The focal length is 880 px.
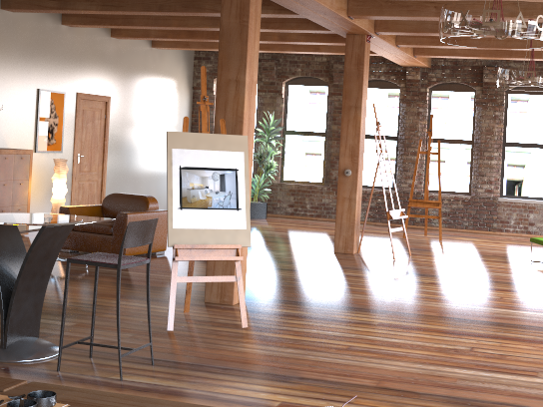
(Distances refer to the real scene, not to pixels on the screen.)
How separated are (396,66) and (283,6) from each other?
7.16 metres

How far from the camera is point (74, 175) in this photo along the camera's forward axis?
14.5 m

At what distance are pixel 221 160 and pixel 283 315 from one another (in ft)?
4.96

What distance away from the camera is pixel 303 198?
17.7 meters

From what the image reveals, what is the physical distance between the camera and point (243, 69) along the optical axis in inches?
319

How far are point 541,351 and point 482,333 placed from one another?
67 centimetres

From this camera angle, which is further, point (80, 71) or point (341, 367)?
point (80, 71)

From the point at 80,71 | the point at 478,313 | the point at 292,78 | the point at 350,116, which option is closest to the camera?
the point at 478,313

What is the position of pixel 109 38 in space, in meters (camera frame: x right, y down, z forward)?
(-2.74, -2.80, 15.13)

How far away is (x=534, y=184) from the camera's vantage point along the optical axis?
53.4 ft

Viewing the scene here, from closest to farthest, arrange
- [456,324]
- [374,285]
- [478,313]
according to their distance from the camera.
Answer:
[456,324]
[478,313]
[374,285]

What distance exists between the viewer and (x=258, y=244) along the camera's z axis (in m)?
13.0

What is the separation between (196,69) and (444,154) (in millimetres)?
5412

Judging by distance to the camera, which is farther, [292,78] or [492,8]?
[292,78]

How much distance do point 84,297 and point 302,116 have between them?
10067mm

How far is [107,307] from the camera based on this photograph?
7934 millimetres

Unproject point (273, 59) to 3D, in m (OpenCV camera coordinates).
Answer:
(0.05, -2.90, 17.70)

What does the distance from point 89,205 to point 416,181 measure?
7389 millimetres

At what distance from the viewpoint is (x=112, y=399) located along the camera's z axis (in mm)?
3390

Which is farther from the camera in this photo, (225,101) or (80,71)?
(80,71)

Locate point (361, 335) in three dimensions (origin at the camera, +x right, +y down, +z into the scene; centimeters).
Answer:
(73, 107, 720)

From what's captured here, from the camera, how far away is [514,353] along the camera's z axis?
22.2ft

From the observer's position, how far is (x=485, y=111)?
644 inches
